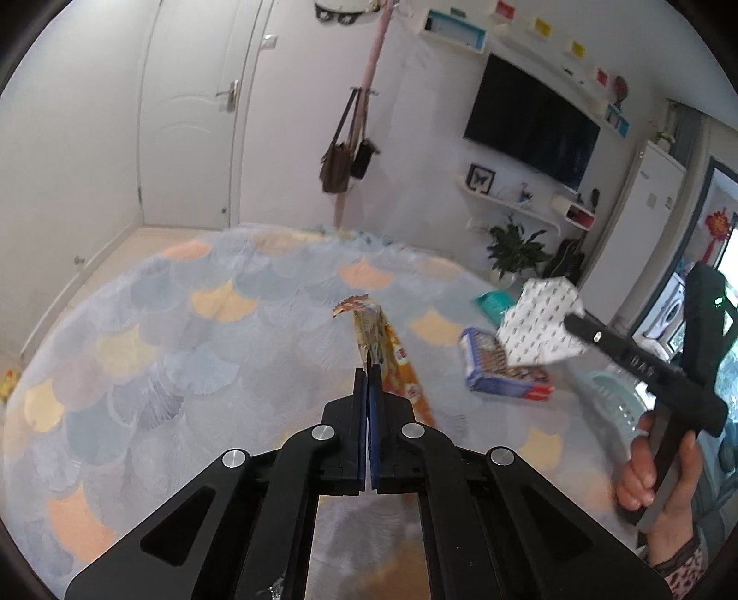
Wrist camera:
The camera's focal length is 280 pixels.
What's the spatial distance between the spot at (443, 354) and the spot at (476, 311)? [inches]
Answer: Roughly 3.6 in.
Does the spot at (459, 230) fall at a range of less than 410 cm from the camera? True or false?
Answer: True.
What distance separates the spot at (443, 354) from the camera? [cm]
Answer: Roughly 23.9 cm.
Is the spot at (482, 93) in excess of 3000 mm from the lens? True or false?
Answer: False.
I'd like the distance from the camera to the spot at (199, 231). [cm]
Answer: Roughly 166.0 cm.
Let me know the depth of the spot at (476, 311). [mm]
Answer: Roughly 303 mm.
